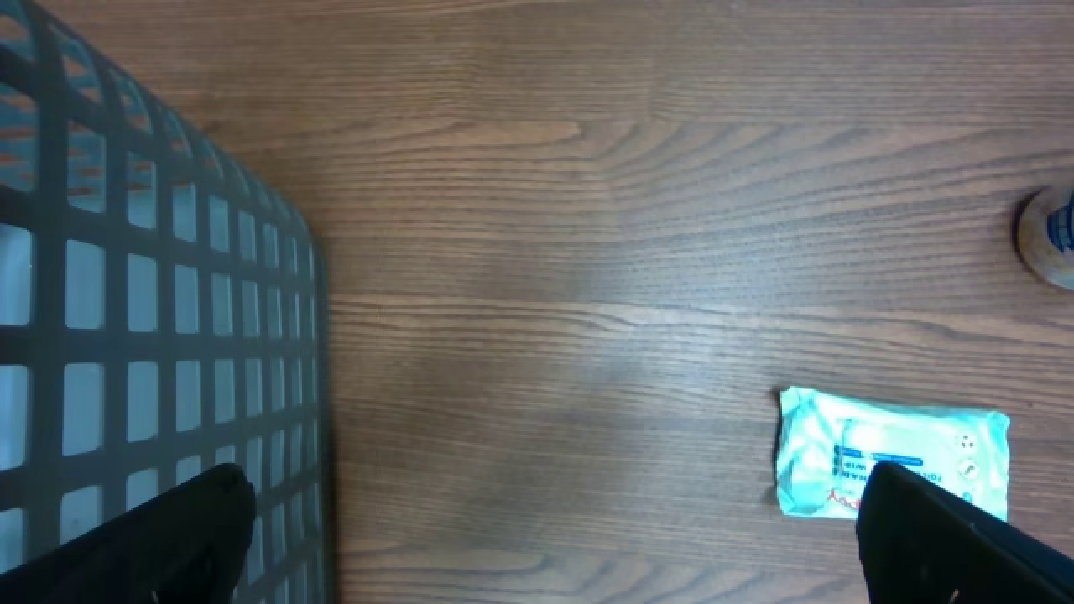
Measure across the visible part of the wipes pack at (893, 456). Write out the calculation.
True size ≈ 12.6 cm
Edge pixels: (780, 451), (1008, 462)
Size in the image = sqrt((1008 - 780)^2 + (462 - 451)^2) = 228 px
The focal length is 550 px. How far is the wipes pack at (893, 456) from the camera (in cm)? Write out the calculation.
Distance from the camera = focal length * true size / size in the image = 550 * 12.6 / 228 = 30.4 cm
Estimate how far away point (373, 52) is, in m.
0.388
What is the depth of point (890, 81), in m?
0.352
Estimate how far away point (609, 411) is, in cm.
35.1
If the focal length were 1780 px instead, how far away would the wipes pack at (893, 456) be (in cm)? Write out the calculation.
Distance from the camera = focal length * true size / size in the image = 1780 * 12.6 / 228 = 98.4 cm
